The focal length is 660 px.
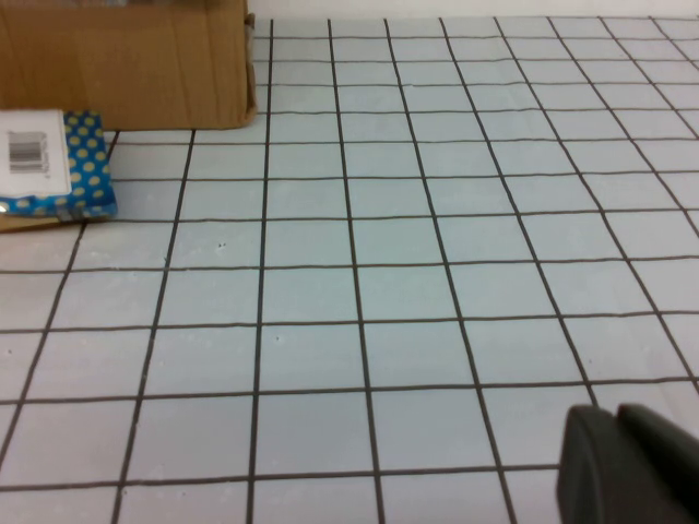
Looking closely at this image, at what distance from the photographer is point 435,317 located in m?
0.315

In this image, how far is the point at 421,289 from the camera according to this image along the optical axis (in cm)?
32.8

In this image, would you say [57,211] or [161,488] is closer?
[161,488]

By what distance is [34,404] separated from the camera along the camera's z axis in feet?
0.888

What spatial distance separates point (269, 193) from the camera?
15.02 inches

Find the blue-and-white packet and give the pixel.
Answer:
(55, 164)

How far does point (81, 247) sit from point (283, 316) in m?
0.115

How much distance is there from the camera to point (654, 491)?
0.087 metres

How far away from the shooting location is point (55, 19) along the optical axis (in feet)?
1.186

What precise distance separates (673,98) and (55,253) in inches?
16.78

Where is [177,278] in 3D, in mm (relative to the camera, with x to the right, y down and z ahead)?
(-83, 1, 327)

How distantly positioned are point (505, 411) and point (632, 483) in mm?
194

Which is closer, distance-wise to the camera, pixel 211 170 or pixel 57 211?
pixel 57 211

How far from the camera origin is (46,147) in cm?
33.3

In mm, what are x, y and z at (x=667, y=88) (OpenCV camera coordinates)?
(237, -139, 494)

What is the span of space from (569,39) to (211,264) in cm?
38.2

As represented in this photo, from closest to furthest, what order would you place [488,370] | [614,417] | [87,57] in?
[614,417] < [488,370] < [87,57]

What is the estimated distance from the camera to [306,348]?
297 mm
